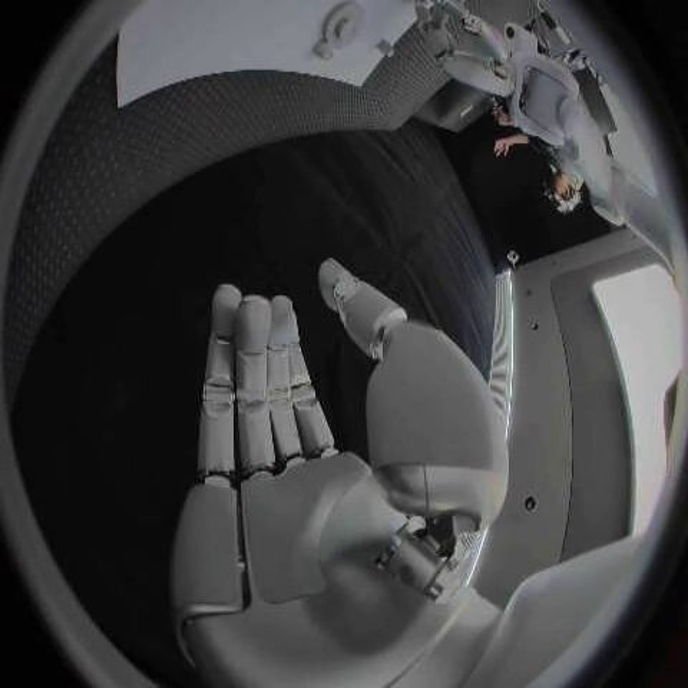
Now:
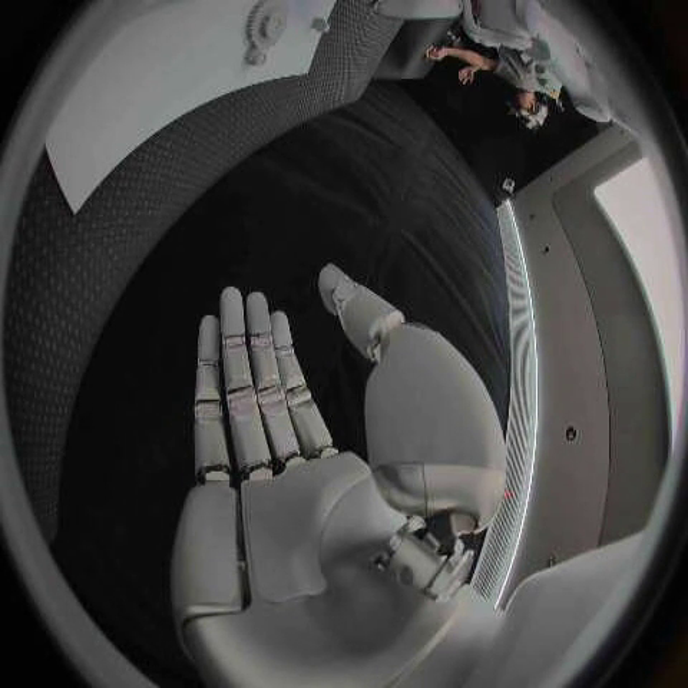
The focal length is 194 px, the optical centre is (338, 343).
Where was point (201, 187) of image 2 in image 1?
[236, 147]
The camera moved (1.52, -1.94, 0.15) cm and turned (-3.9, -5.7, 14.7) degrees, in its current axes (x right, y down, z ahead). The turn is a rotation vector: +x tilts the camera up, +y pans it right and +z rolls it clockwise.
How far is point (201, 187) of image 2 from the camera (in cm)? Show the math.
Same point in image 1: (236, 147)
Lens distortion: too large to triangulate
Estimated depth ≈ 21.4 cm
